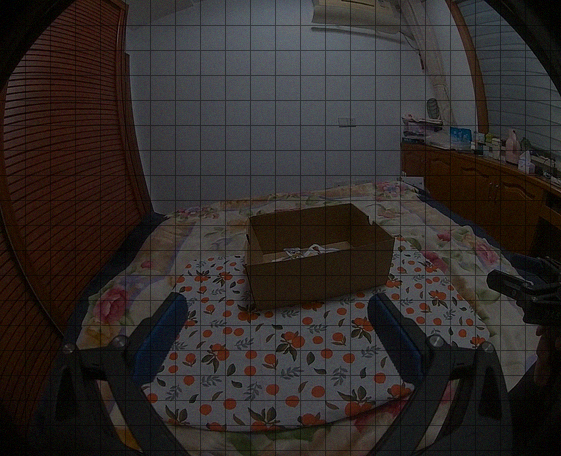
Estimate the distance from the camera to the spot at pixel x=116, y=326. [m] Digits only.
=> 0.361
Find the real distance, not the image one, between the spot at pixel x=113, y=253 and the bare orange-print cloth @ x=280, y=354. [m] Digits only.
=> 0.747
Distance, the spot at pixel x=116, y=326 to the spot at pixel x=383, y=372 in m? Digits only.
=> 0.553
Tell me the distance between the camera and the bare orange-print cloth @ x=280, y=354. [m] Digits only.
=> 0.332
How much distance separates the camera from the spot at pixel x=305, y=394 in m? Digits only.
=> 0.256
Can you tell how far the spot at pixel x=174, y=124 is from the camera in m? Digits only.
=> 1.603
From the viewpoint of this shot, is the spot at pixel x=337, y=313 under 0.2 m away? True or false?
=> false
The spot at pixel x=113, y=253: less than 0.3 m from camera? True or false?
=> false
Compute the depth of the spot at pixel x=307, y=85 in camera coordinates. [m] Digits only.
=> 1.564
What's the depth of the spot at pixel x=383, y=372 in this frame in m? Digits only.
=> 0.264
